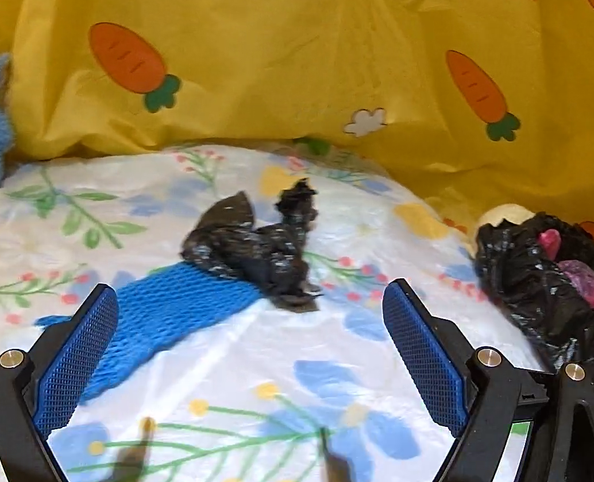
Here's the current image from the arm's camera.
From where the picture was taken, the spot at column 196, row 256 is about 11.5 in away.
The camera sees the spot at column 81, row 286 at a depth of 9.9 in.
Between the spot at column 431, row 438 and the spot at column 137, row 111, the one that comes first in depth is the spot at column 431, row 438.
